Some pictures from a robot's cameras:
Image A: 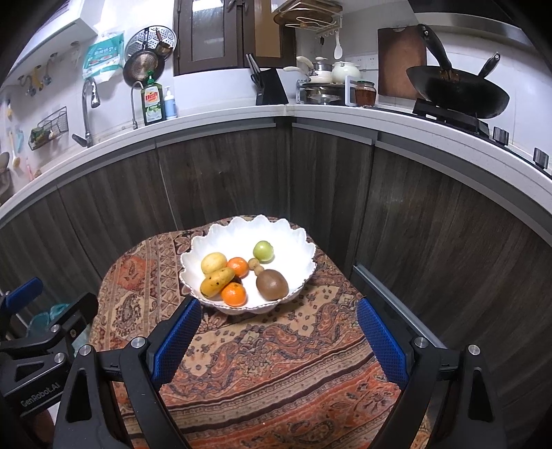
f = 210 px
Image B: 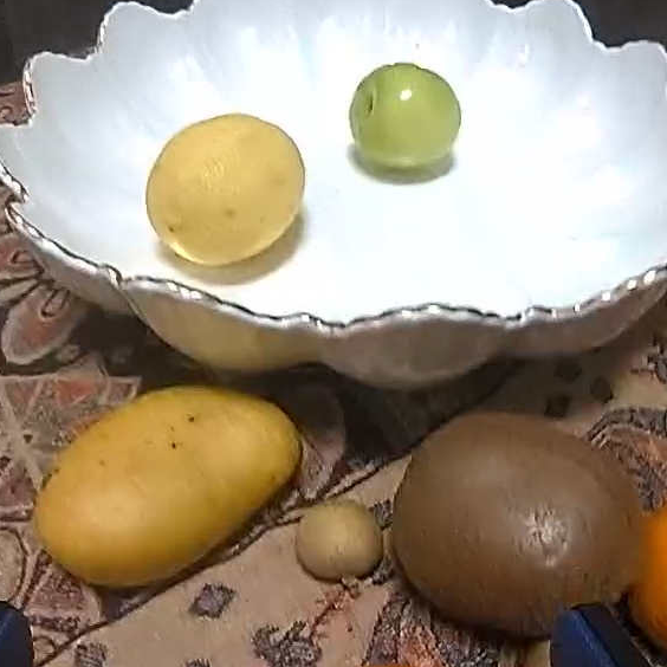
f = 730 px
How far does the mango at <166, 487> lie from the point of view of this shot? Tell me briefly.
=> The scene depth at the mango at <166, 487> is 18.3 centimetres.
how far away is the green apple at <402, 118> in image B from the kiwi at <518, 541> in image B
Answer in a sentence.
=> Measured point to point, the kiwi at <518, 541> in image B and the green apple at <402, 118> in image B are 19.7 centimetres apart.
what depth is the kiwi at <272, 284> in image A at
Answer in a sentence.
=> The kiwi at <272, 284> in image A sits 37.8 centimetres from the camera.
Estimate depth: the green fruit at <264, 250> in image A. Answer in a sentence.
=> Relative to the camera, the green fruit at <264, 250> in image A sits at a depth of 47.0 centimetres.
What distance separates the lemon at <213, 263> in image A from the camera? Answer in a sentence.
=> The lemon at <213, 263> in image A is at a depth of 42.4 centimetres.
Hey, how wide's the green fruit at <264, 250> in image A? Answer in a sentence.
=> The green fruit at <264, 250> in image A is approximately 4.7 centimetres in width.
